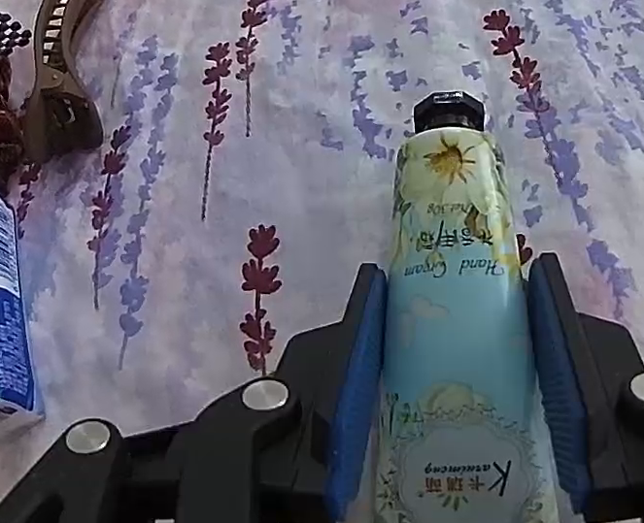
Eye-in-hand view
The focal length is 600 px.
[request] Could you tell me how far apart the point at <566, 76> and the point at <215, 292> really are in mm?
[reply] 113
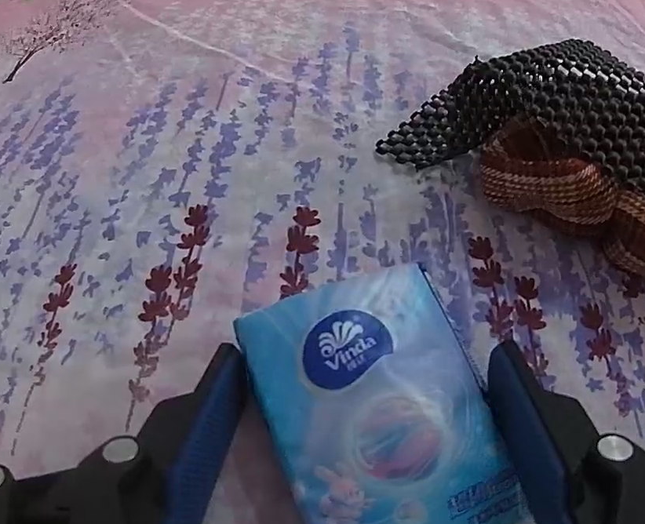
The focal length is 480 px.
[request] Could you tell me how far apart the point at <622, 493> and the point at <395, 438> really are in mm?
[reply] 49
